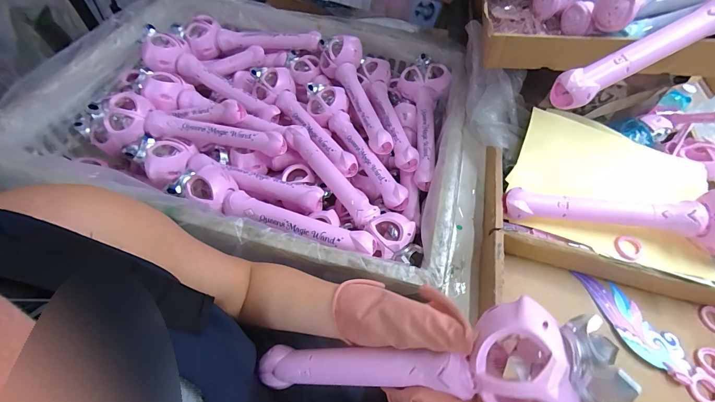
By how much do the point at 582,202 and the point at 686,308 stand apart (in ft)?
0.731

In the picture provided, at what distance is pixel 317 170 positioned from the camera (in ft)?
1.979

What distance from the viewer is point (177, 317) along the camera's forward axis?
24.1 centimetres

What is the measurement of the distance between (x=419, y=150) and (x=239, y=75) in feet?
1.601

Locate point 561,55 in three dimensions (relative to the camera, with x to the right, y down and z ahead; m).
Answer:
(0.319, -0.227, 0.489)

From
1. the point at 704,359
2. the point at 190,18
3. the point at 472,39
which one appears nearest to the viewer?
the point at 704,359

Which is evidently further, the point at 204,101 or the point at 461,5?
the point at 461,5

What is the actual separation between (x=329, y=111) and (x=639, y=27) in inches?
21.03

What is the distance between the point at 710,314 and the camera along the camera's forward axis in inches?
18.13

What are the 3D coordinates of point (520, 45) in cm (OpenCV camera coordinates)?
(25.5, -24.3, 48.8)

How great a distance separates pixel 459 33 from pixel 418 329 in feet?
2.856

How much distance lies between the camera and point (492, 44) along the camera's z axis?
498 millimetres

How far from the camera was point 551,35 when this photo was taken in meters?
0.472

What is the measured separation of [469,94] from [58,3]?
1364 mm

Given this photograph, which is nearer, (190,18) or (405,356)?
(405,356)

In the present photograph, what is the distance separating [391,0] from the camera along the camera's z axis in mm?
832

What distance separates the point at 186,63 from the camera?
69.6 cm

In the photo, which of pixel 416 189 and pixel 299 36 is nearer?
pixel 416 189

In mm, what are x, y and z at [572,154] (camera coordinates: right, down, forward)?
(377, -81, 549)

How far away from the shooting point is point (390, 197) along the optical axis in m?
0.590

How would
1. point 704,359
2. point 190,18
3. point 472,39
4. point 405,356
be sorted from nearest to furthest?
point 405,356 < point 704,359 < point 472,39 < point 190,18

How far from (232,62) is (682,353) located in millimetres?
990

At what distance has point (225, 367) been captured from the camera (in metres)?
0.283
